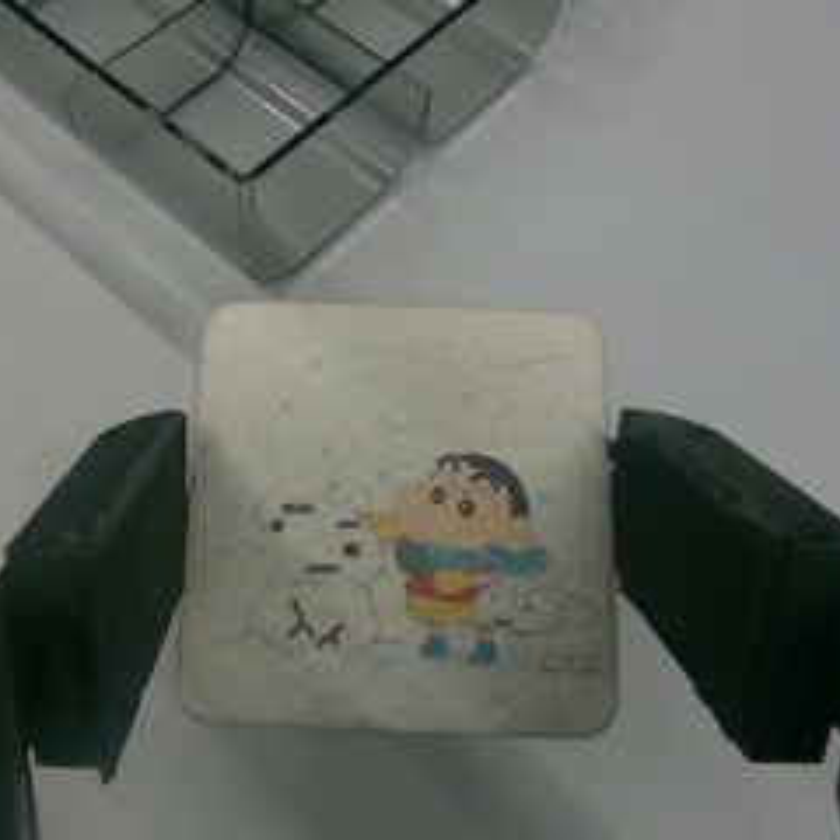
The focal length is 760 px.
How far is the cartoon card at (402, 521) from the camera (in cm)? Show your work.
Real size ≈ 5.3 cm
Edges: (396, 730), (409, 310)
Size in pixels = √((409 − 396)² + (730 − 310)²) = 420 px
Depth = focal length × real size ÷ size in pixels = 760 × 5.3 ÷ 420 = 9.6 cm
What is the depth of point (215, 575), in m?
0.094
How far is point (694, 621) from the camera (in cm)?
7.9
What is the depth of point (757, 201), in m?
0.204
